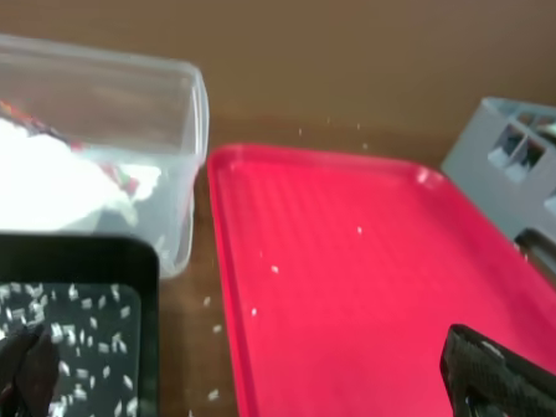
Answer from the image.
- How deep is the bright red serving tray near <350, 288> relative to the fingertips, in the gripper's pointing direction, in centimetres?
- 19.2 centimetres
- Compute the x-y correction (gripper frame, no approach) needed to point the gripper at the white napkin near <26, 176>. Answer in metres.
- left 0.175 metres; down 0.047 metres
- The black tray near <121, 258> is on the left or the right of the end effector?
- left
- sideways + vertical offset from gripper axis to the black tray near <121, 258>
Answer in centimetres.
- left 8.7 centimetres; down 8.1 centimetres
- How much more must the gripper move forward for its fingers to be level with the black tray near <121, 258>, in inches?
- 6.2 inches
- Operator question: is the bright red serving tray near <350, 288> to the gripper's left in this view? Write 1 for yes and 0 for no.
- 0
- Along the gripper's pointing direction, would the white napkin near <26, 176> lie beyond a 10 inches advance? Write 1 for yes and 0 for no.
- 0
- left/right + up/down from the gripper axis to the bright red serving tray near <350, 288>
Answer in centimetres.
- right 8.1 centimetres; down 13.3 centimetres
